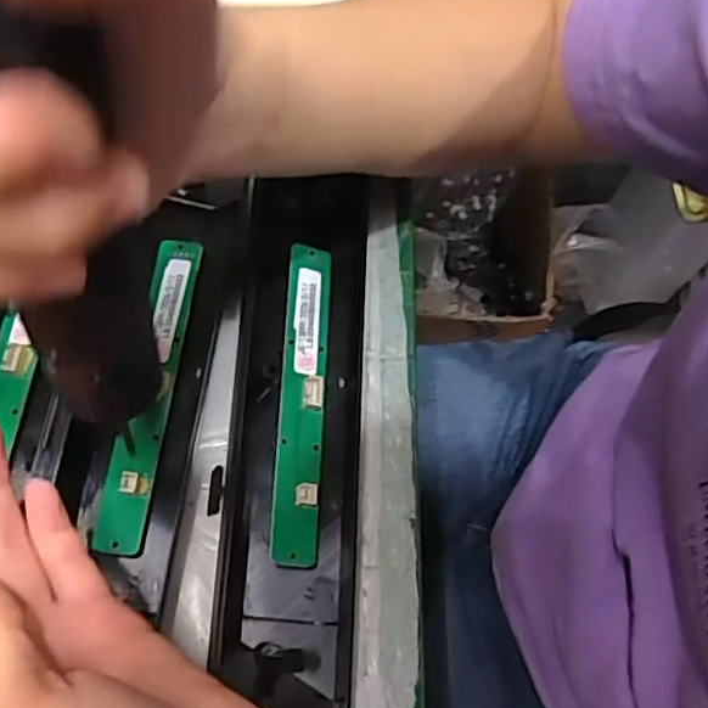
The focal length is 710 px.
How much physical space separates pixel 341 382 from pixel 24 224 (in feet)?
0.603

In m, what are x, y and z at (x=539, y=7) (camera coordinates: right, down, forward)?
(0.074, -0.140, 0.322)

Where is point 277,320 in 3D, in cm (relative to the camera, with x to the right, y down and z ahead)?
(-3.4, -1.2, 30.8)

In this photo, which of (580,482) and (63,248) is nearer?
(63,248)

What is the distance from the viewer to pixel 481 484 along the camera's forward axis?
483 millimetres

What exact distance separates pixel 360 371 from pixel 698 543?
0.151m

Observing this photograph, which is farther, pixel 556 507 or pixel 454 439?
pixel 454 439

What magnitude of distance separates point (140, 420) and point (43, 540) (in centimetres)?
7.4

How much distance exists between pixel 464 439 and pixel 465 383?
0.042 meters

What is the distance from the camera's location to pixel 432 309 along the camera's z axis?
1098 mm

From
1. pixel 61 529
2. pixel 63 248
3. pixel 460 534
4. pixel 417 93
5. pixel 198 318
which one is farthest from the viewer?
pixel 460 534

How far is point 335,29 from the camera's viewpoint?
0.237 metres

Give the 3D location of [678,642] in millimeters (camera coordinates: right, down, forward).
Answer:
(134, 122, 295)

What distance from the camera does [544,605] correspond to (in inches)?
15.51

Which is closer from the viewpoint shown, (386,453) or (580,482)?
(386,453)

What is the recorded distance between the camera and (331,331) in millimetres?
310

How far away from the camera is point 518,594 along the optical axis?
408 mm

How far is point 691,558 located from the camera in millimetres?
292

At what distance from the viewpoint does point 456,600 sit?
17.91 inches

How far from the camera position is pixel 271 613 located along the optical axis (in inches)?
10.19

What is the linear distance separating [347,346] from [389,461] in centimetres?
5.3

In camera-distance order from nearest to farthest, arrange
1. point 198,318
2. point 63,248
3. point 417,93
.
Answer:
point 63,248 < point 417,93 < point 198,318

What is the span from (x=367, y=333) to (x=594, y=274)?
2.962 feet
